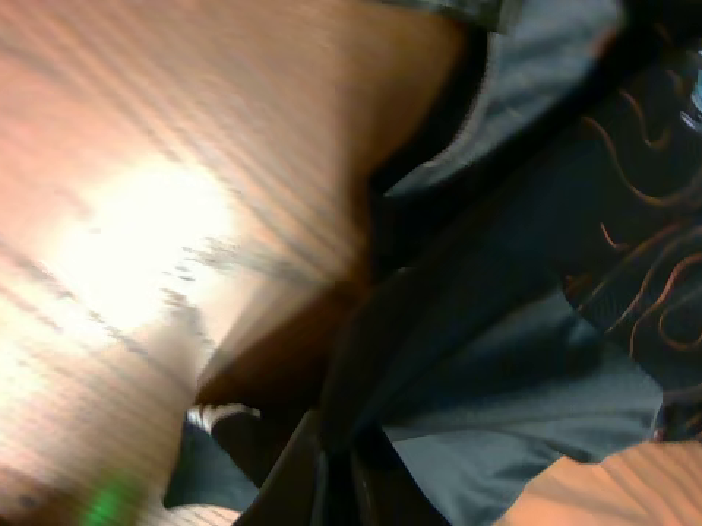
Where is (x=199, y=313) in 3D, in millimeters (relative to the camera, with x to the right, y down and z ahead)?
(-65, 21, 201)

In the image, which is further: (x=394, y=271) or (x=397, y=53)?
(x=394, y=271)

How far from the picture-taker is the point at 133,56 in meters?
0.168

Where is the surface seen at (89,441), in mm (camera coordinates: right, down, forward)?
(-120, 83, 214)

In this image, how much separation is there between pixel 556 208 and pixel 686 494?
0.630 ft

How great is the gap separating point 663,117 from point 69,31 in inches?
8.96

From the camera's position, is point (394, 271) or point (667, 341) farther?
point (667, 341)

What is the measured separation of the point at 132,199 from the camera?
183 mm

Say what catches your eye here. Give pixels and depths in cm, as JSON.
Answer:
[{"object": "dark cloth", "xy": [571, 364], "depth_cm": 20.8}]

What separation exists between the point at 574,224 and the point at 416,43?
98 mm

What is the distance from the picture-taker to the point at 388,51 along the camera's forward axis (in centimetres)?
17.7

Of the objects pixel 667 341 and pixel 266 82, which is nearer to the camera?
pixel 266 82

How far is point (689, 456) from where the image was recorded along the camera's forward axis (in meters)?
0.255

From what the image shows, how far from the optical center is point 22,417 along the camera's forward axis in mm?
207

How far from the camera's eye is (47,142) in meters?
0.173

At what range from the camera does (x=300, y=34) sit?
17.1 cm

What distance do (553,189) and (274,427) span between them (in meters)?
0.160

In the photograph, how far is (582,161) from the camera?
7.66 inches
